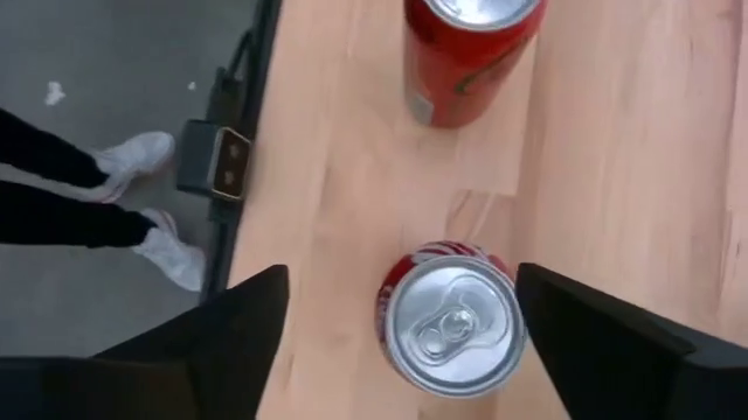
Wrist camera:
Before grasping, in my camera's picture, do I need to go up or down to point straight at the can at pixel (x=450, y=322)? Down.
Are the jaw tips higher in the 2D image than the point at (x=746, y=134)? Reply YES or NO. NO.
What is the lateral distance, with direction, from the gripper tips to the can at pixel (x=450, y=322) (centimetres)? 2.0 cm to the right.
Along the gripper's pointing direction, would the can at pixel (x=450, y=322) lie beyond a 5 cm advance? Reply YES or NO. NO.
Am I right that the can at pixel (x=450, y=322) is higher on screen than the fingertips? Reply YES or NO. NO.
